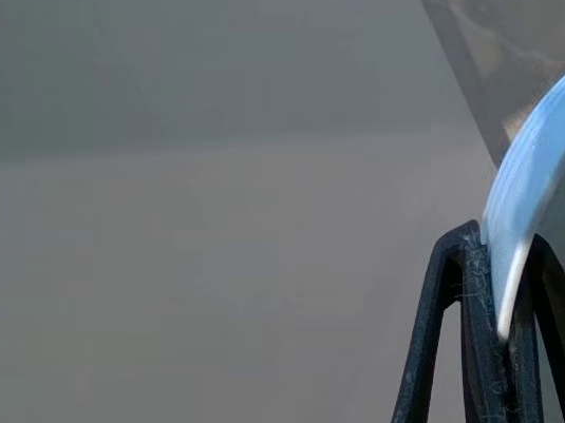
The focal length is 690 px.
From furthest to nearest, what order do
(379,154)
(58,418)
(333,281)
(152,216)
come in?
(379,154)
(333,281)
(152,216)
(58,418)

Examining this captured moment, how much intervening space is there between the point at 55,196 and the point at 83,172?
0.054 ft

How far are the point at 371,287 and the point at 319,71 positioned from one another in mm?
132

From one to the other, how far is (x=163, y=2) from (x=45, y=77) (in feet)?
0.278

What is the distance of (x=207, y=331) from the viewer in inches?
10.30

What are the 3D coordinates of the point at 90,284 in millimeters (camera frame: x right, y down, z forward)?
(-61, 24, 239)

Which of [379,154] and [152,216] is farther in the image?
[379,154]

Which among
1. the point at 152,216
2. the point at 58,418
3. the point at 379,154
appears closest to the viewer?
the point at 58,418

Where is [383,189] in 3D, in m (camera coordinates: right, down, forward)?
(0.059, -0.013, 0.396)

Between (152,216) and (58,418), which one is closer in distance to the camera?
(58,418)

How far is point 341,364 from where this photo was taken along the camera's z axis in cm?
30.3

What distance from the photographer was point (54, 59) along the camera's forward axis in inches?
10.79

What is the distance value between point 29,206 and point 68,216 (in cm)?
1.2

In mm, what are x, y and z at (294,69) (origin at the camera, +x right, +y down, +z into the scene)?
(8, -76, 385)

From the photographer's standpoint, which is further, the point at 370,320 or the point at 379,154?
the point at 379,154

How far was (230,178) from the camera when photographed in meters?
0.310

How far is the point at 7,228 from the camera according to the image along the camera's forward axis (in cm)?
23.0

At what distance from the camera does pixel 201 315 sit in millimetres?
263

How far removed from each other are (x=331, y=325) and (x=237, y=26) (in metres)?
0.158

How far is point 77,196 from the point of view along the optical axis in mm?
252

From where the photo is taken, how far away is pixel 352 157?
0.387 meters

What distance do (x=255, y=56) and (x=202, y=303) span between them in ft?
0.487

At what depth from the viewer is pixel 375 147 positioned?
0.407m
